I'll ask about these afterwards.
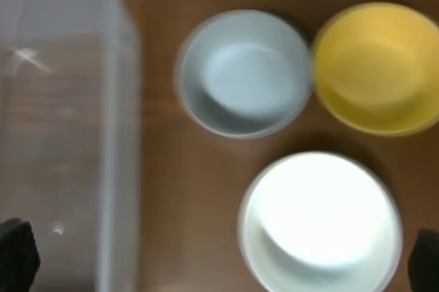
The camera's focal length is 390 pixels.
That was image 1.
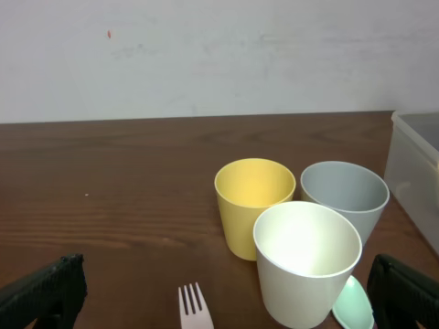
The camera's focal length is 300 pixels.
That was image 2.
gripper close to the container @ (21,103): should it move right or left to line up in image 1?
Left.
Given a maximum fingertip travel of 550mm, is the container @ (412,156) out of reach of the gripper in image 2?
No.
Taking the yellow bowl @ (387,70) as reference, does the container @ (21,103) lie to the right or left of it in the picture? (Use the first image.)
Left.
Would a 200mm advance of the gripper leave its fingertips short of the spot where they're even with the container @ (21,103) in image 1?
Yes.
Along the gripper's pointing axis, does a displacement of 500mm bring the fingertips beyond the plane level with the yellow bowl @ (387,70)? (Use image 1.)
Yes.
